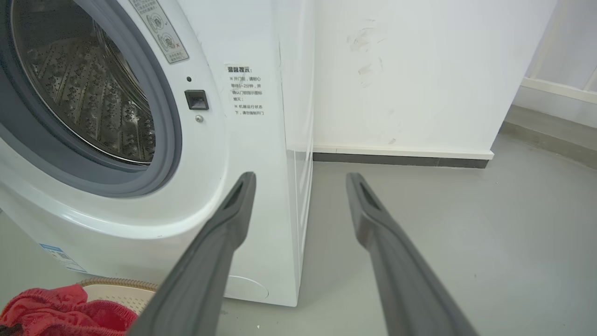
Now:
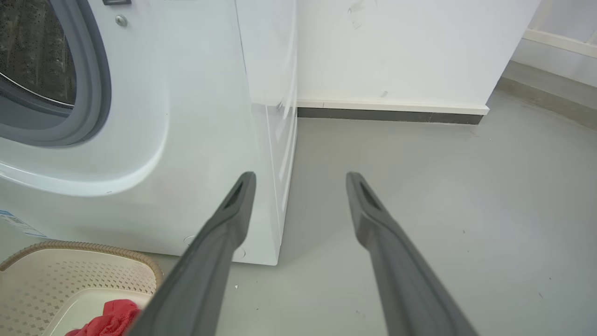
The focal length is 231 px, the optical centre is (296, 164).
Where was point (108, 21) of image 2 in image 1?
[190, 119]
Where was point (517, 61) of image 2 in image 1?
[520, 106]
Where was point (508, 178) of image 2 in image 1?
[517, 222]
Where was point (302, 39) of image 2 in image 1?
[318, 96]
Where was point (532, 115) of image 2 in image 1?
[538, 157]
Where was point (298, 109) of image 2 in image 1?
[314, 154]
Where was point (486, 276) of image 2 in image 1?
[500, 320]
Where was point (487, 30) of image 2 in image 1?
[483, 87]
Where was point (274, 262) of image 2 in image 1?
[294, 303]
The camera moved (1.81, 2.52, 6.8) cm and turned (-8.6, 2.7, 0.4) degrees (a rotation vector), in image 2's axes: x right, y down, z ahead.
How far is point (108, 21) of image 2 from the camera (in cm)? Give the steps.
Same point in image 1: (190, 119)
Lens distortion: too large to triangulate
Estimated depth: about 18.5 cm
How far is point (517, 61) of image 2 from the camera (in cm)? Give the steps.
Same point in image 1: (520, 106)
Lens distortion: too large to triangulate
Estimated depth: about 113.4 cm
